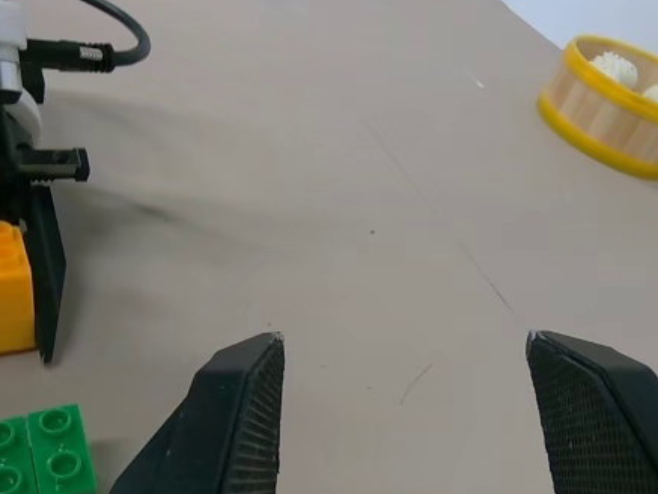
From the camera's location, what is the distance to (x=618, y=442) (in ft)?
0.222

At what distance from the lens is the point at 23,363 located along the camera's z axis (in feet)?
0.823

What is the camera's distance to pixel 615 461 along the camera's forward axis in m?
0.068

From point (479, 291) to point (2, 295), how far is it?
0.261 metres

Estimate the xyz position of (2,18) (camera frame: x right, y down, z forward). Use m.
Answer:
(-0.115, -0.080, 0.220)

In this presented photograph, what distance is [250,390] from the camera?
7.5cm

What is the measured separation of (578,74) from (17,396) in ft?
1.928

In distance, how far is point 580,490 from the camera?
7.8cm

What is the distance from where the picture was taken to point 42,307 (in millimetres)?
240

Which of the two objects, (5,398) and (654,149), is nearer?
(5,398)

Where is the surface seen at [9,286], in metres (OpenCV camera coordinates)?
(-0.118, 0.015, 0.224)

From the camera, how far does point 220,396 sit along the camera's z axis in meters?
0.074

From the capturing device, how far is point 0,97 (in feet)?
0.754

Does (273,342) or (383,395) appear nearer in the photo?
(273,342)

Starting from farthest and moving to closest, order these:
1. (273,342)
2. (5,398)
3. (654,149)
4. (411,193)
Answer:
(654,149) → (411,193) → (5,398) → (273,342)

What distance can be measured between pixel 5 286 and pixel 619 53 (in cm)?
71.7

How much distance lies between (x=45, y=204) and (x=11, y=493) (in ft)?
0.424

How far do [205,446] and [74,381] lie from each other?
0.682ft

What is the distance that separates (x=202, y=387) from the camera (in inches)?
2.98

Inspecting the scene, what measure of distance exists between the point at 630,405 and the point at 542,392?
0.027 meters

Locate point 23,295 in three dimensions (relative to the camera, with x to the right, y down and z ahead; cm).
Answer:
(-11.5, 1.9, 22.9)

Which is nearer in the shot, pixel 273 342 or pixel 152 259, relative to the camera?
pixel 273 342

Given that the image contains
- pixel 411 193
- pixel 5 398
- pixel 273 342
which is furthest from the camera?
pixel 411 193
